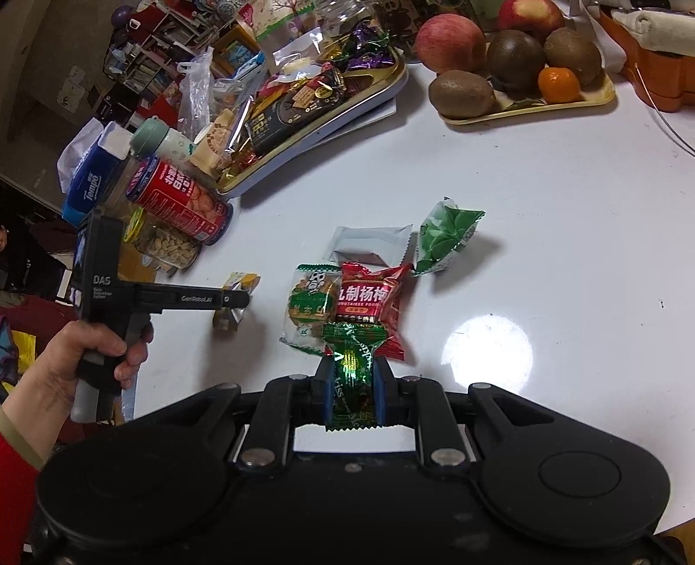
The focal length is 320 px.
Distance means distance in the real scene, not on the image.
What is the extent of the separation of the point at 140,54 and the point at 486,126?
3.21 meters

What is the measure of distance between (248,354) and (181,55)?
285.1 centimetres

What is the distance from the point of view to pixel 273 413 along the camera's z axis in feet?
0.24

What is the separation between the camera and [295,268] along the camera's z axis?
336mm

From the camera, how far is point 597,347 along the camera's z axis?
160 millimetres

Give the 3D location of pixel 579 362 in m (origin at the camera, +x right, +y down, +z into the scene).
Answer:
(0.141, 0.049, 0.164)

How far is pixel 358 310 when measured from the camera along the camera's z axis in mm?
228

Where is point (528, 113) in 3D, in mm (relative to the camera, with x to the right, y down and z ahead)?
(165, -162, 245)

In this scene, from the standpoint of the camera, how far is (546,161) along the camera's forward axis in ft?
0.73

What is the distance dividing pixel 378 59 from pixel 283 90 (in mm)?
131

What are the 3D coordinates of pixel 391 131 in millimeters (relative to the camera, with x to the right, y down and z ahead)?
(41, -172, 336)

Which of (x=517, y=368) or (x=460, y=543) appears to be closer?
(x=460, y=543)

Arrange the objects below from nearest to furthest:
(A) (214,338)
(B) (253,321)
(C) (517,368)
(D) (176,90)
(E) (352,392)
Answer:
(E) (352,392) < (C) (517,368) < (B) (253,321) < (A) (214,338) < (D) (176,90)

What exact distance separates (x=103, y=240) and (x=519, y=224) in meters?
0.33

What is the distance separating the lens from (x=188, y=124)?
52.2 cm

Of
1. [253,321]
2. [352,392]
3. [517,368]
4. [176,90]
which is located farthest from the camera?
[176,90]

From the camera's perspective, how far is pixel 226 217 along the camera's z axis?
451 millimetres

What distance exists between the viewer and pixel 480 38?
0.25 m

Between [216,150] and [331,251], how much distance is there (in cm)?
27.9

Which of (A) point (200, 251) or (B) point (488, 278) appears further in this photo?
(A) point (200, 251)

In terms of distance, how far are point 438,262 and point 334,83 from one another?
0.25 m

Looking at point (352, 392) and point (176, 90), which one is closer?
point (352, 392)

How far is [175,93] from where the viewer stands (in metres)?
2.04
